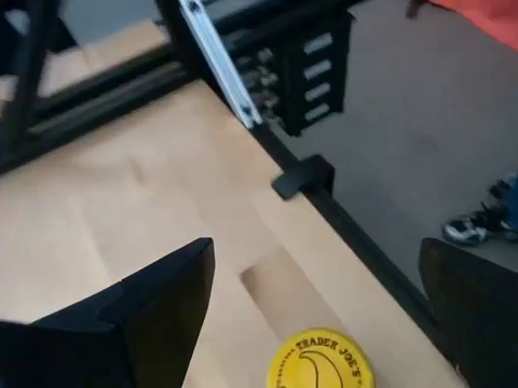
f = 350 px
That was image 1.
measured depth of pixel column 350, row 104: 57.9 inches
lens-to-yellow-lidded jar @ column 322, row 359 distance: 6.0 inches
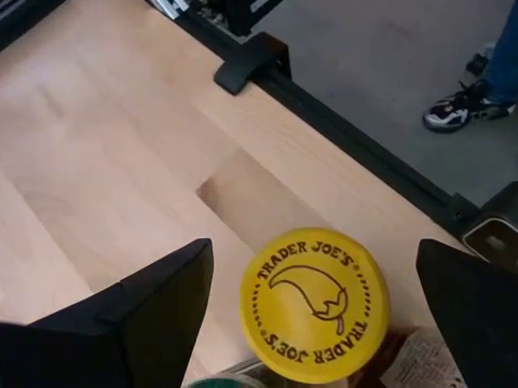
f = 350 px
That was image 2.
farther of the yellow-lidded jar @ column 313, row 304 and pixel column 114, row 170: pixel column 114, row 170
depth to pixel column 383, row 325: 4.0 inches
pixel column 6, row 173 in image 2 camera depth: 11.5 inches
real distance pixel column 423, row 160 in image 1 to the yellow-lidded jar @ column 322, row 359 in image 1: 50.4 inches
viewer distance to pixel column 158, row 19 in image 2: 12.6 inches
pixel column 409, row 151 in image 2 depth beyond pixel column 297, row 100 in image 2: 31.5 inches
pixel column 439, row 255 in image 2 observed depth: 3.5 inches
